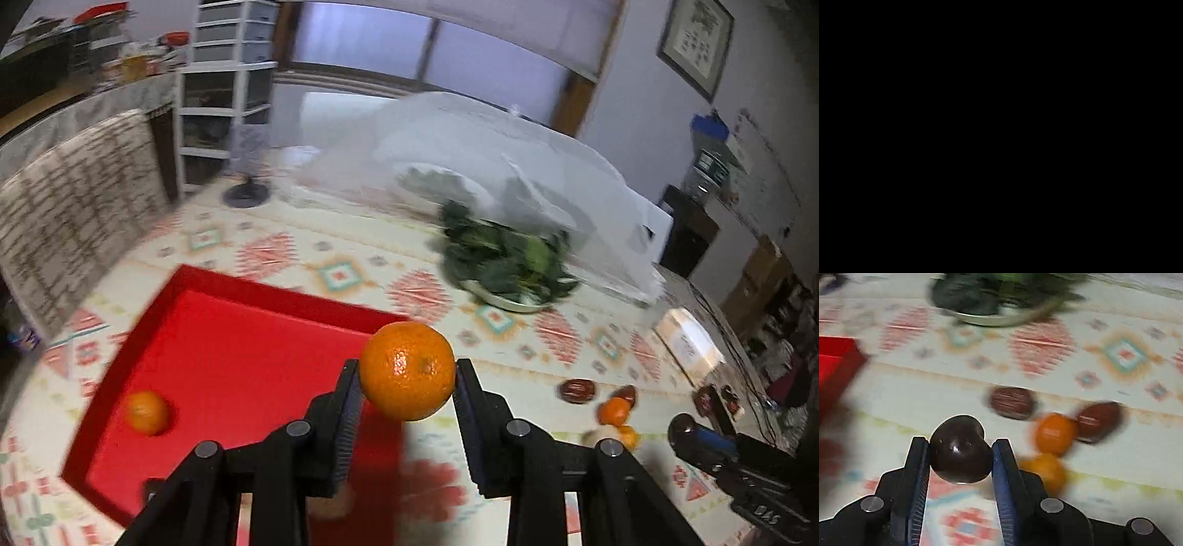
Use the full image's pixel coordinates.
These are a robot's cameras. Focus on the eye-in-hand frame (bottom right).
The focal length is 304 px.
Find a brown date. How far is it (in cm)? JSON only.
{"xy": [1012, 402], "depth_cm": 24.3}
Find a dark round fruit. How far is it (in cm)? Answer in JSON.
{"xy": [962, 455], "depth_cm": 11.2}
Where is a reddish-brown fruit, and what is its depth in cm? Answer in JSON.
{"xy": [1101, 418], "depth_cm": 20.5}
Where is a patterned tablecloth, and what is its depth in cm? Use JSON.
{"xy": [1134, 501], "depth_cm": 17.5}
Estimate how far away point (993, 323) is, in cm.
34.9
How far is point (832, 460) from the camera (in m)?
0.266
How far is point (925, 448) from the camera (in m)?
0.112
